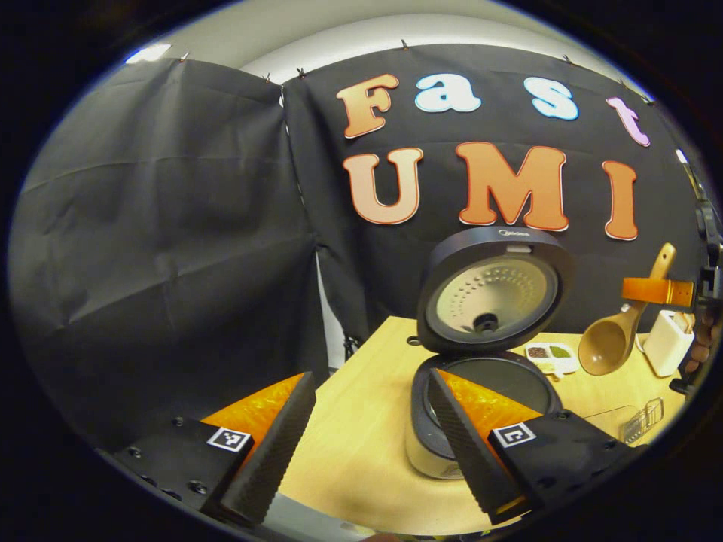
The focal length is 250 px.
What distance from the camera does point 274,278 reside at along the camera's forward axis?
2.819 ft

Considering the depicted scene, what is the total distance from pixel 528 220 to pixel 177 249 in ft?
3.397

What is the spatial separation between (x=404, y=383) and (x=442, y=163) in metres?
0.772

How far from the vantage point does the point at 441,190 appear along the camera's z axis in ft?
2.468

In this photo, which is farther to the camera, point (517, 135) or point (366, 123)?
point (366, 123)

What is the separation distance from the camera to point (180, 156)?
46.6 centimetres

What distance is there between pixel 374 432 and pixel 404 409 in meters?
0.095

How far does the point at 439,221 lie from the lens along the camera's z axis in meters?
0.794

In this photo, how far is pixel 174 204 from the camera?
1.566 ft

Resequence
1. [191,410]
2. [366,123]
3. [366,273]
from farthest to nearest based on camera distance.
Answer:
[366,273] > [366,123] > [191,410]

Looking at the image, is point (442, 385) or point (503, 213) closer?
point (442, 385)

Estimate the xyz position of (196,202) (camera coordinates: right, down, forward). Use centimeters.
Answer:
(-47.3, -22.6, 54.4)

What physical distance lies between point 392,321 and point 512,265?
0.663 metres

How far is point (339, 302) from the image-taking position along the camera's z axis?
1.184m

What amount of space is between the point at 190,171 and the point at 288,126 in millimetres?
633

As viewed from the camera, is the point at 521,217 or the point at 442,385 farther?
the point at 521,217

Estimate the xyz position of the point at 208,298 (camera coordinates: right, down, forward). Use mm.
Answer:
(-437, 87, 587)

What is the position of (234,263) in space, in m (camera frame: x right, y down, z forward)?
(-0.399, -0.027, 0.682)

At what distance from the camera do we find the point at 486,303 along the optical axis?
0.330 m

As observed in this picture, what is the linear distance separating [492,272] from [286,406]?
0.291 meters

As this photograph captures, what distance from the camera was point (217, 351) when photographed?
1.982ft

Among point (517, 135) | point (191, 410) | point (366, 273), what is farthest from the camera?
point (366, 273)

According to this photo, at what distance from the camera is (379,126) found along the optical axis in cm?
77.8
